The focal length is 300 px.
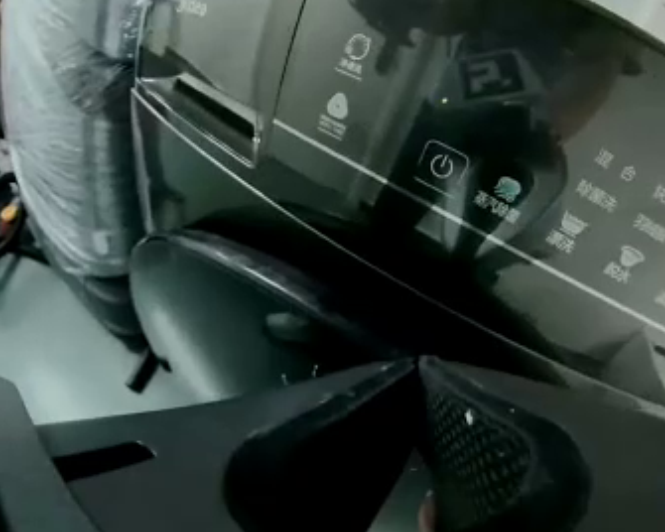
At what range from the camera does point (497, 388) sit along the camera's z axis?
0.268 ft

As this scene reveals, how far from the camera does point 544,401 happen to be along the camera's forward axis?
70mm

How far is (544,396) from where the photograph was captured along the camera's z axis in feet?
0.24

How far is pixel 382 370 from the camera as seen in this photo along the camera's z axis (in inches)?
4.02

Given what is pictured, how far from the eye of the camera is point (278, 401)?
0.283ft

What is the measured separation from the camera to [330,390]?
91 mm

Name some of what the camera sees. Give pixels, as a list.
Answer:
- door (235, 308)

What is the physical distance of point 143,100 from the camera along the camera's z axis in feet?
0.72

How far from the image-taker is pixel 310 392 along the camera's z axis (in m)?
0.09
